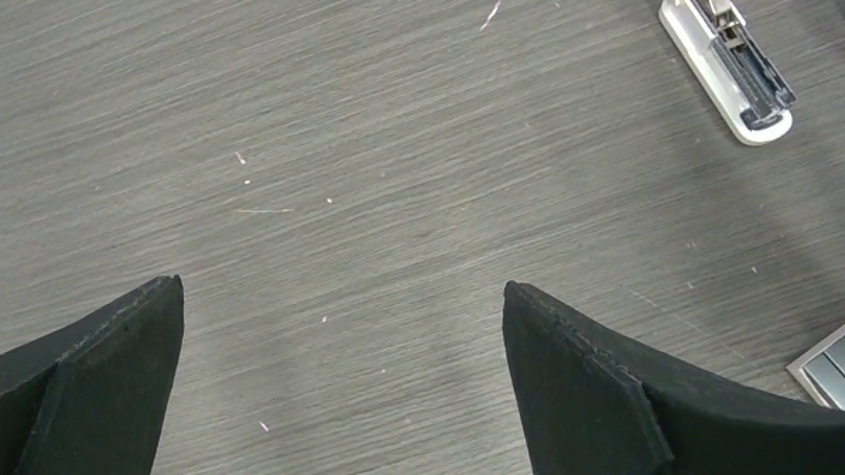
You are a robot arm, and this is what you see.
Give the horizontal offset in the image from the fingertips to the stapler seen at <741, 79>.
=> Right by 8.6 inches.
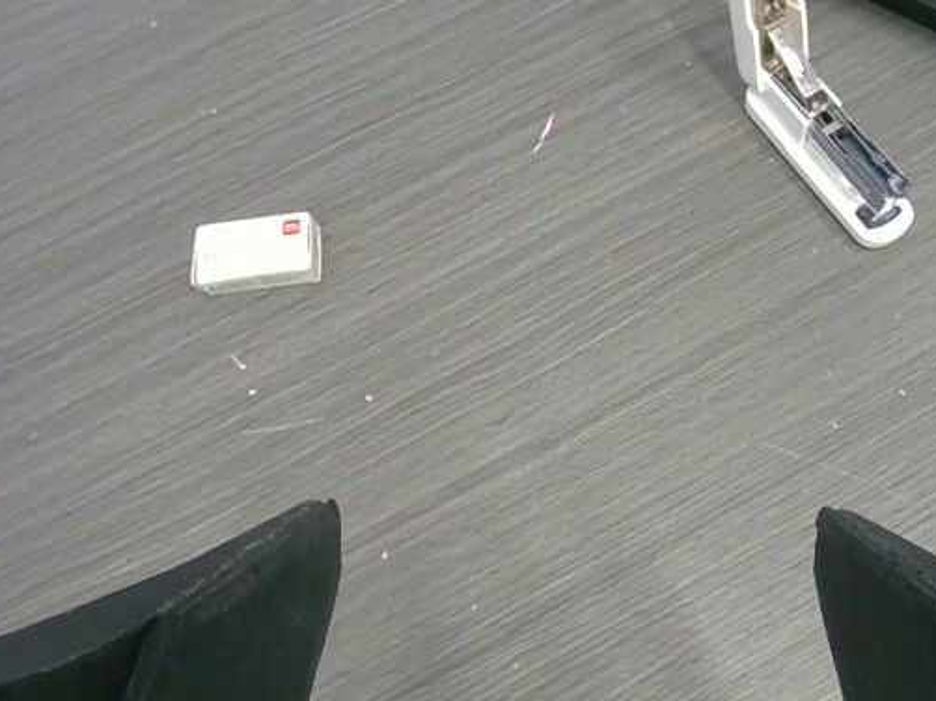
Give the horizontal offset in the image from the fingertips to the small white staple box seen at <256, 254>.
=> Left by 6.0 inches.
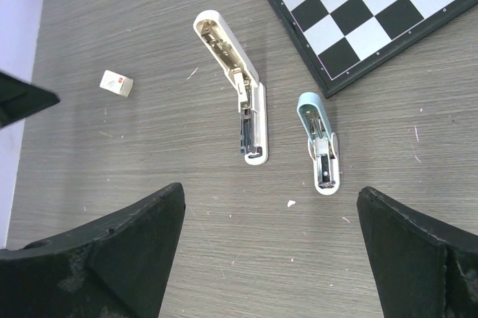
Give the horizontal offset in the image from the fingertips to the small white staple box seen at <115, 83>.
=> Left by 10.0 inches.
